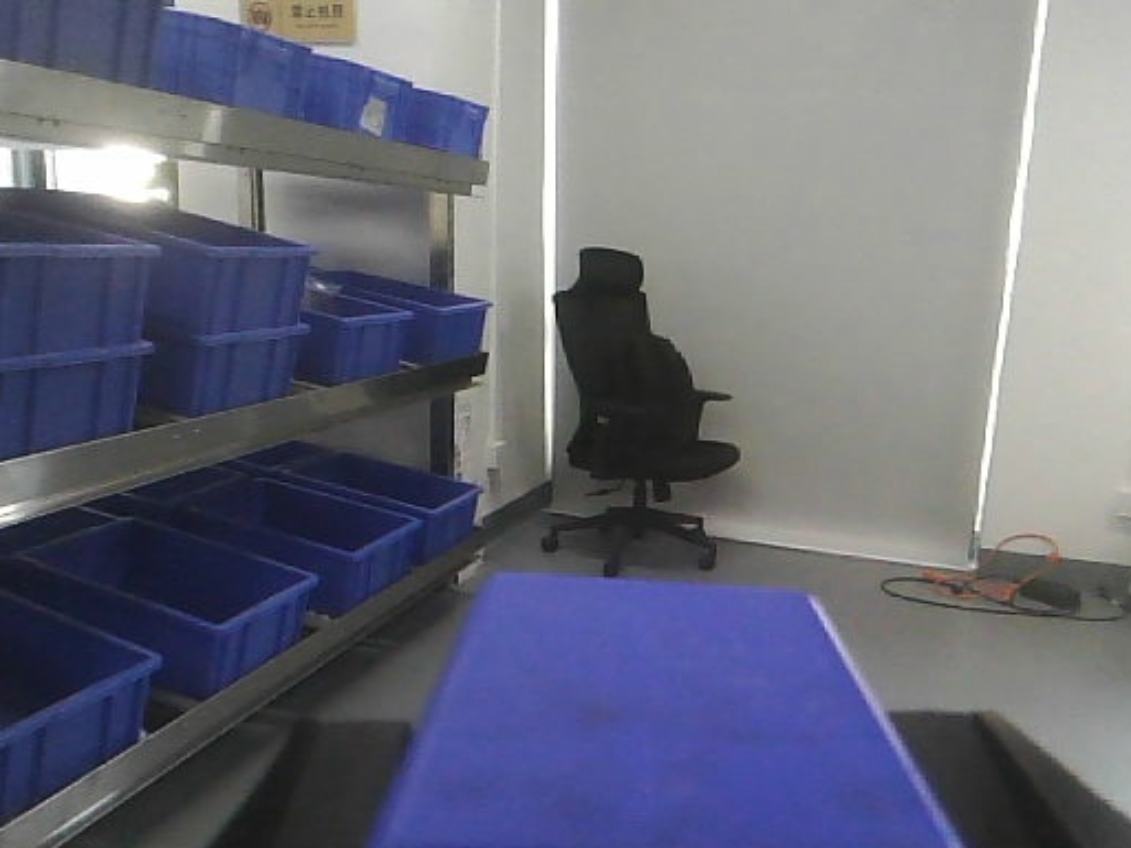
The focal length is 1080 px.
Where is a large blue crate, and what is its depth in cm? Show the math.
Location: (658, 838)
Edge pixels: (382, 816), (942, 816)
Apparent size = 942 - 382 = 560 px
Physical size ≈ 3.8 cm
Depth = focal length * physical size / apparent size = 1080 * 3.8 / 560 = 7.3 cm
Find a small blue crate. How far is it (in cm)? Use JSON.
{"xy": [201, 593], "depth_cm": 232.8}
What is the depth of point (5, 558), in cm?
207.5
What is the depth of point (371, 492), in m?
3.165
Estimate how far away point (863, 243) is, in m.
3.885
